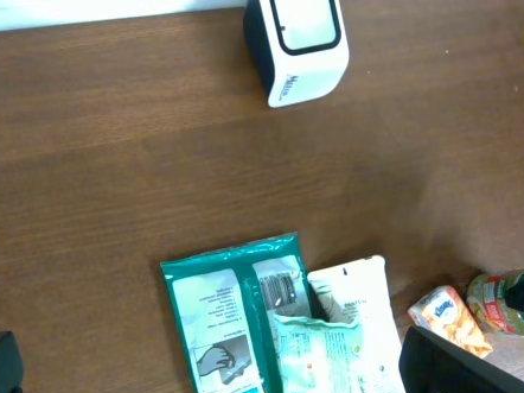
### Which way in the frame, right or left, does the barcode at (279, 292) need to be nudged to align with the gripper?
Left.

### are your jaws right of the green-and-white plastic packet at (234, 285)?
No.

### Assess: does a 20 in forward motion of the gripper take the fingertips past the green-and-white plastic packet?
Yes.

